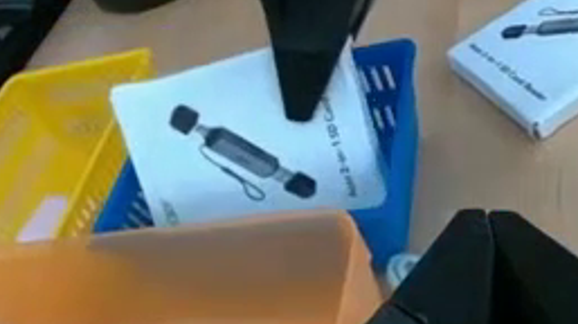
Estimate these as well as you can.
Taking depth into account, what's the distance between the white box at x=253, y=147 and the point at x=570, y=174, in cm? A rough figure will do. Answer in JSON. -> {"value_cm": 15}
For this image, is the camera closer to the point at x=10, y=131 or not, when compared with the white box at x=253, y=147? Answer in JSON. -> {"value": false}
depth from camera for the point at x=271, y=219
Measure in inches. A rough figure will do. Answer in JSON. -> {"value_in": 12}
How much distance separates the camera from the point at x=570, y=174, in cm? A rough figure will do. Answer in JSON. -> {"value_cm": 34}
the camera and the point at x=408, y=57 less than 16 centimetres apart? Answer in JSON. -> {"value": false}
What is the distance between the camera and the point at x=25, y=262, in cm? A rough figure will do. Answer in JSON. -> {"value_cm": 37}
